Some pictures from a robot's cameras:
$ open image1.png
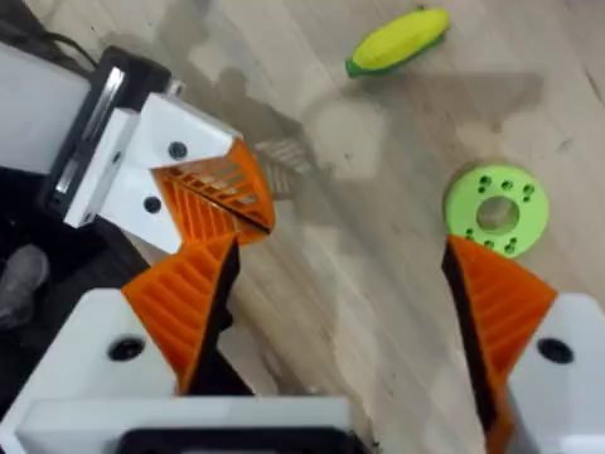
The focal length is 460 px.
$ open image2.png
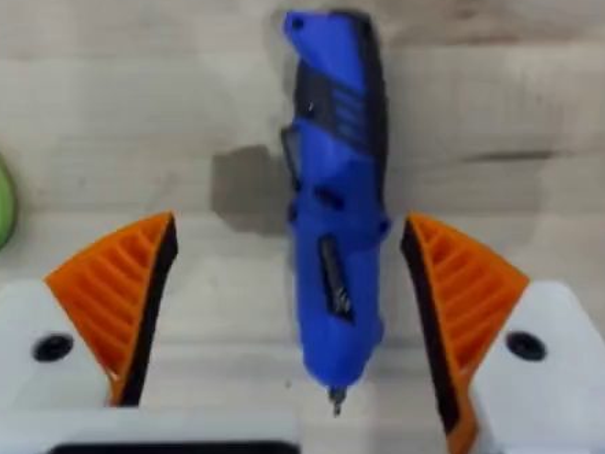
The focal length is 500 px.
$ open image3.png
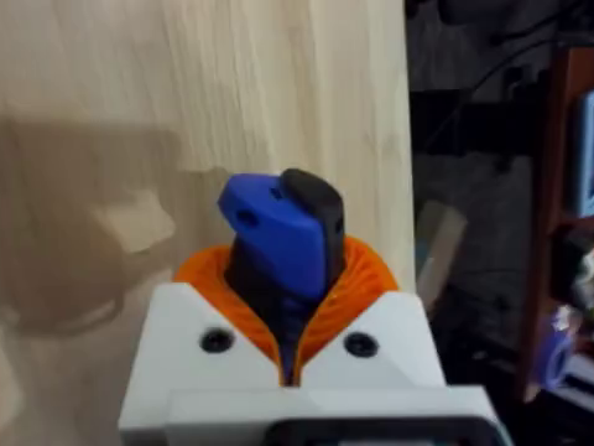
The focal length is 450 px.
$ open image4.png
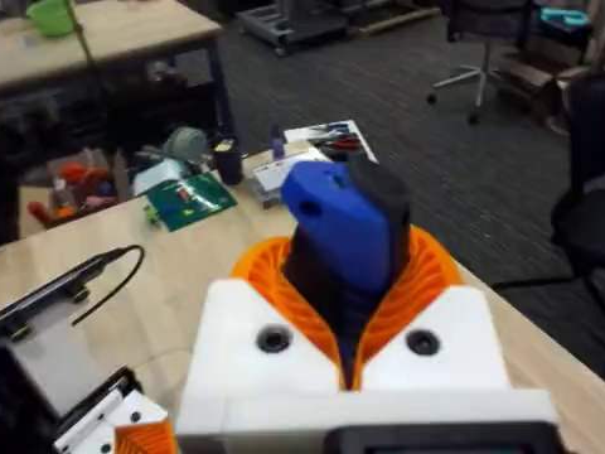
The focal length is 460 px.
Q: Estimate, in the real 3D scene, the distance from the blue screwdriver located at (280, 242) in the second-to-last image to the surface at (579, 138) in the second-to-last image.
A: 1.238 meters.
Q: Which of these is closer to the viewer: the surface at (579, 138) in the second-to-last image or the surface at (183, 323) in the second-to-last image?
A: The surface at (183, 323) in the second-to-last image.
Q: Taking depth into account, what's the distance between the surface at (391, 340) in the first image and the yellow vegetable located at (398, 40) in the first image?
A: 0.297 meters.
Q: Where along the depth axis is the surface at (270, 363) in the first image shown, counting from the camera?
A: 0.520 meters.
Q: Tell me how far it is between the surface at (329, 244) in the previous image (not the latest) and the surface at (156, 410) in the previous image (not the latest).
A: 0.079 meters.
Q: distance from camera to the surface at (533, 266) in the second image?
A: 0.302 meters.
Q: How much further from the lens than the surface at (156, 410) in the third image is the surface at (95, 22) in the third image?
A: 0.071 meters.
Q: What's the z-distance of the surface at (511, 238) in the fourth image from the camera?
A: 2.115 meters.
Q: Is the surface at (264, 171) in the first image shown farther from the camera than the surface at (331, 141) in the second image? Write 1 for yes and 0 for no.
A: 1
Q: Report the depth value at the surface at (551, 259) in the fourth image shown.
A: 1.998 meters.
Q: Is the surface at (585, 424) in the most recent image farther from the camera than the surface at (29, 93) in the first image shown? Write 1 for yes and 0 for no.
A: 1
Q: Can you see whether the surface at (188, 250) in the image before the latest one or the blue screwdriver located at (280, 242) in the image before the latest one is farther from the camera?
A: The surface at (188, 250) in the image before the latest one.
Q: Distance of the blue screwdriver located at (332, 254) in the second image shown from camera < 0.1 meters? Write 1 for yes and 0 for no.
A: 0
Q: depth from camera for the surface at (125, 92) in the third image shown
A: 0.200 meters.
